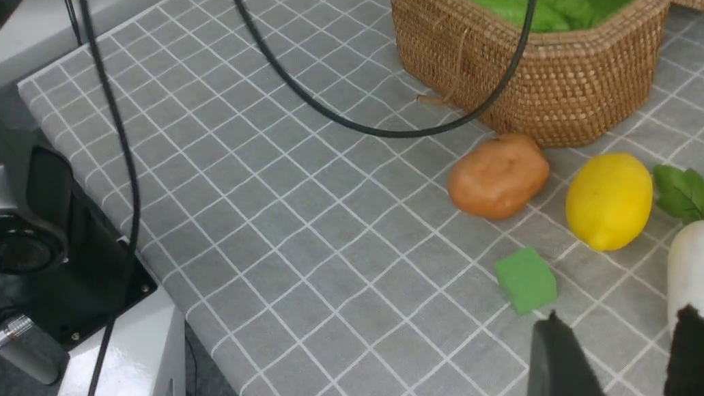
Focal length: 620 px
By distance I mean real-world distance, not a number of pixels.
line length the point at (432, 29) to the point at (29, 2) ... 28 inches
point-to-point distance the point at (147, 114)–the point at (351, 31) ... 11 inches
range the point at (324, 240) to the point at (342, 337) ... 4 inches
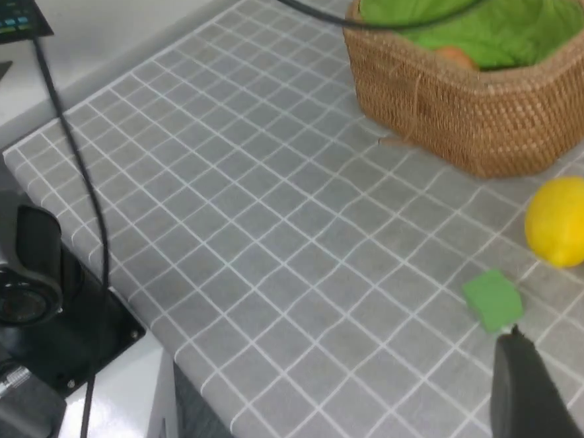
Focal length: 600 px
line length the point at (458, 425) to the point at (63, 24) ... 39 inches
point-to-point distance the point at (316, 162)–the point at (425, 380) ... 12 inches
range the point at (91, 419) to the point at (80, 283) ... 5 inches
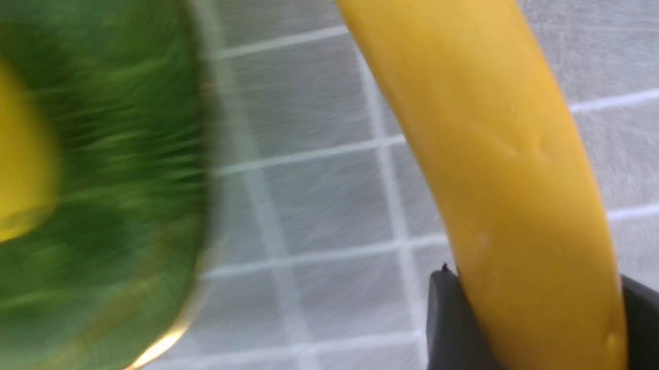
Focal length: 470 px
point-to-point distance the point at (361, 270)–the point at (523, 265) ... 5 inches
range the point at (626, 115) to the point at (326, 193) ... 5 inches
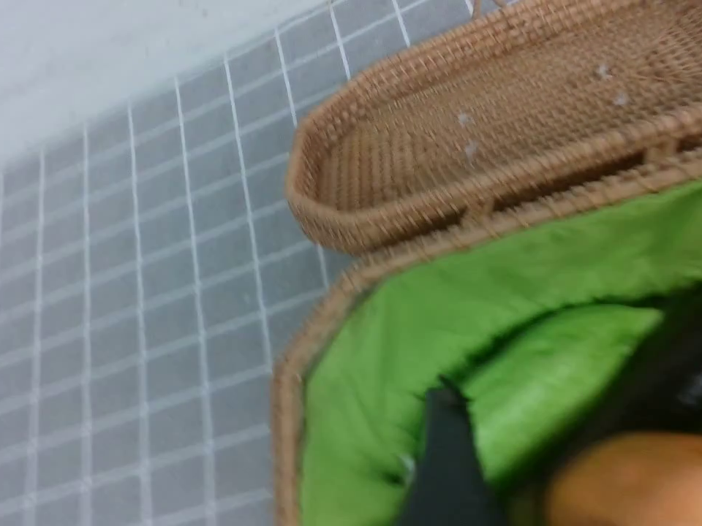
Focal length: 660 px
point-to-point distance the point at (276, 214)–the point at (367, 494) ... 10 inches
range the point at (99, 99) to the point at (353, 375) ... 18 inches
